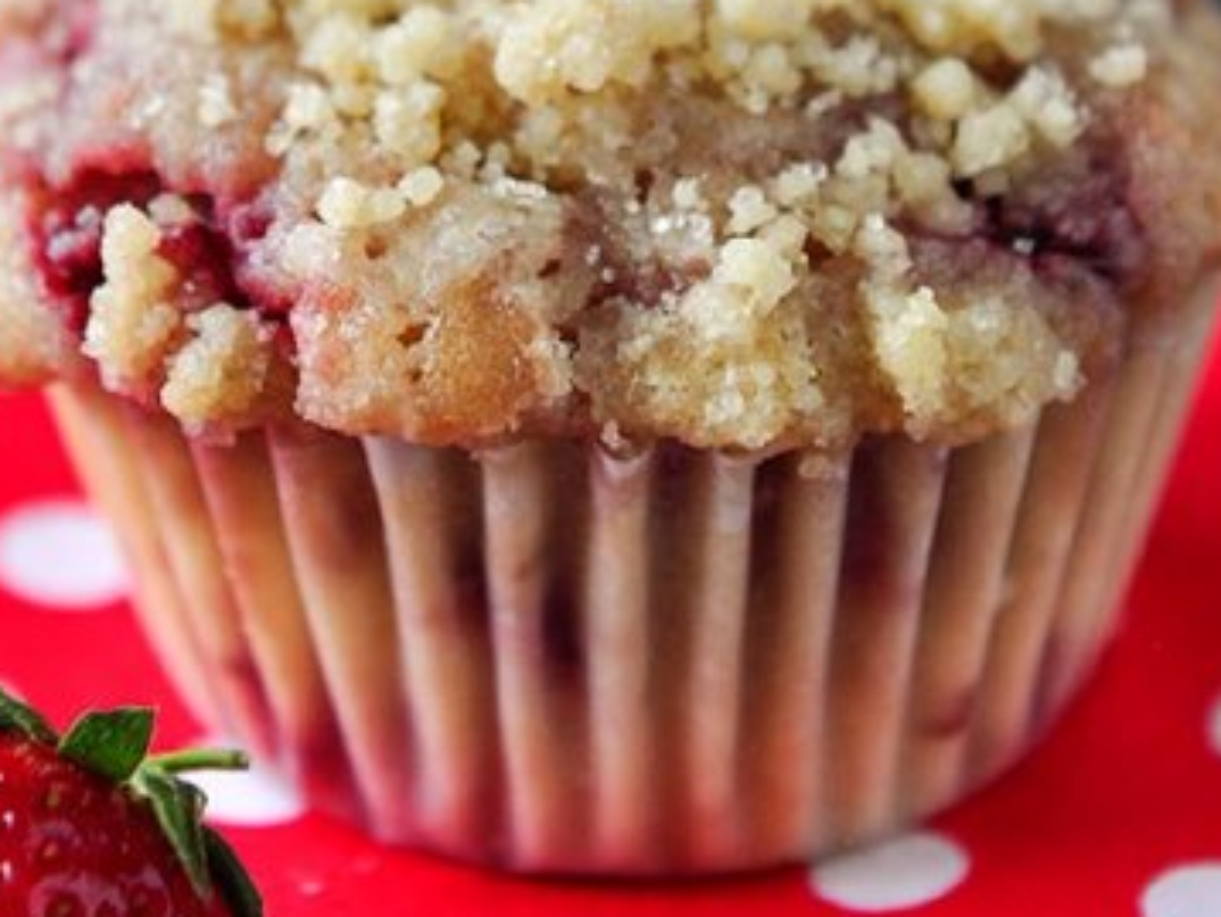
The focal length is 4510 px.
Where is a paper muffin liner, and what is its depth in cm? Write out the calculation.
Position in the image: (636, 615)
Edge pixels: (144, 625), (1127, 584)
Span in the image = √((1127 - 144)² + (625 - 584)²) = 984 px
True span ≈ 5.7 cm
Distance = focal length · true span / span in the image = 4510 · 5.7 / 984 = 26.1 cm
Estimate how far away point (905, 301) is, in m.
0.25
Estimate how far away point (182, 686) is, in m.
0.28
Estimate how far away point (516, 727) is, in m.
0.26
